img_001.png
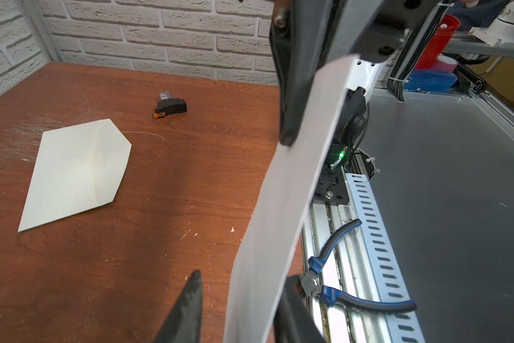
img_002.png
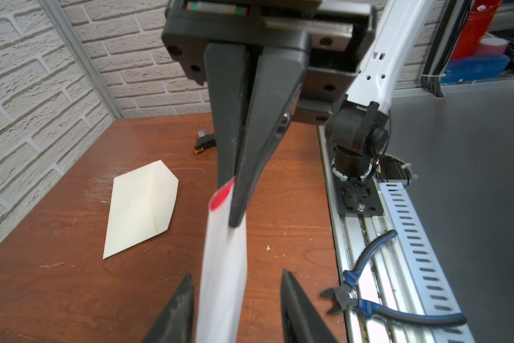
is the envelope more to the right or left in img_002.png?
left
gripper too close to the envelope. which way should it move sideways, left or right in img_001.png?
right
